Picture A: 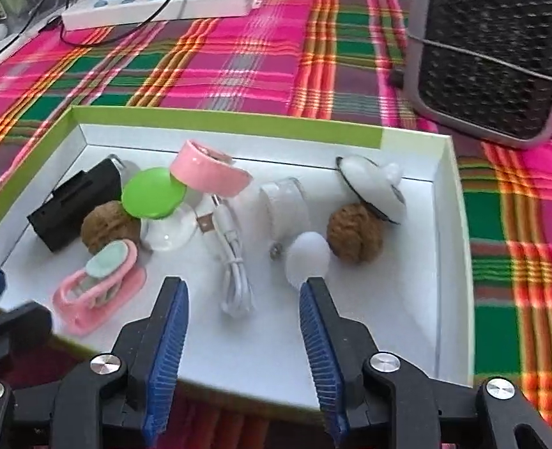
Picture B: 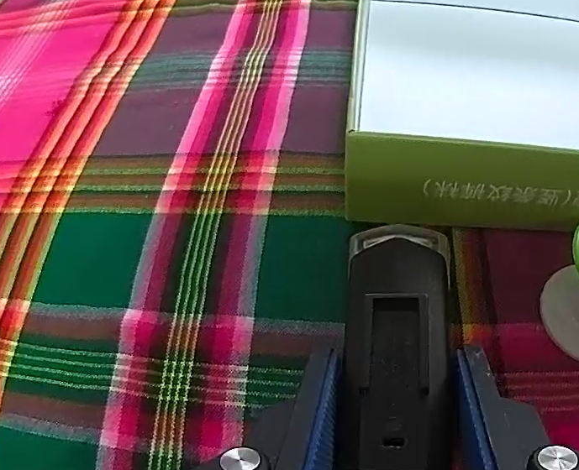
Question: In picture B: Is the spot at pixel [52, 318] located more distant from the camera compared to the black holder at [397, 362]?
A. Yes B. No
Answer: A

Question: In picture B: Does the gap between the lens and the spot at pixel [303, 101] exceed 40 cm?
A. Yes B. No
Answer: B

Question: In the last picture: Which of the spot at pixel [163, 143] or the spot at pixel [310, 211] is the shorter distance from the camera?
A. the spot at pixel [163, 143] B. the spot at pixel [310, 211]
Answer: B

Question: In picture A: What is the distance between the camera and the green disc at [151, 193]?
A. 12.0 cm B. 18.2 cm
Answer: B

